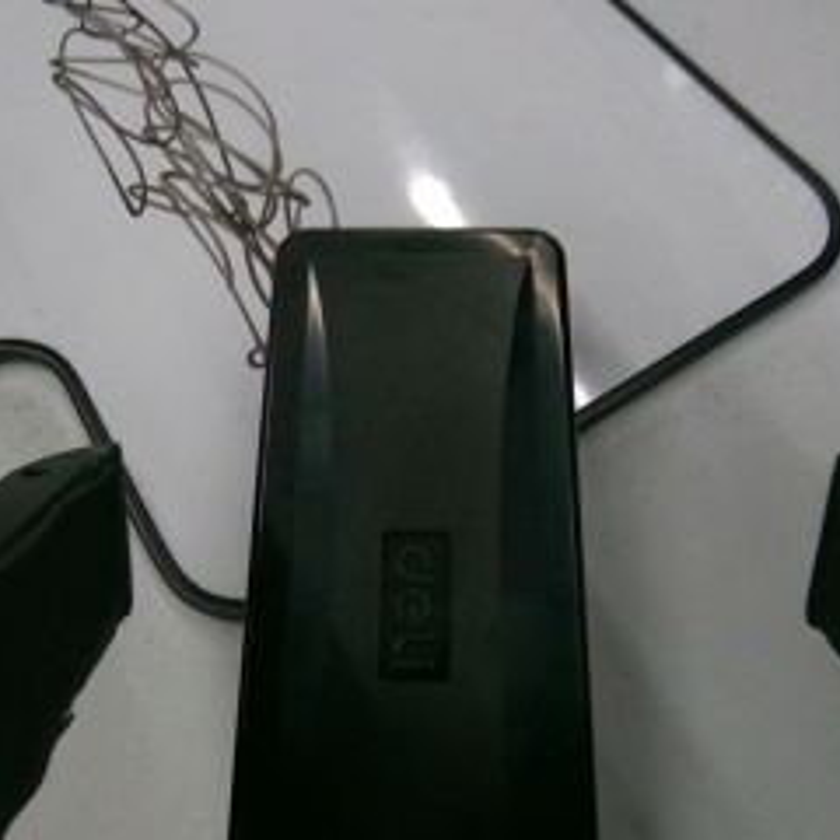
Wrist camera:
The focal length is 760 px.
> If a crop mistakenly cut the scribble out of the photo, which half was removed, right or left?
left
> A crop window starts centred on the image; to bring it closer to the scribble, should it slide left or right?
left
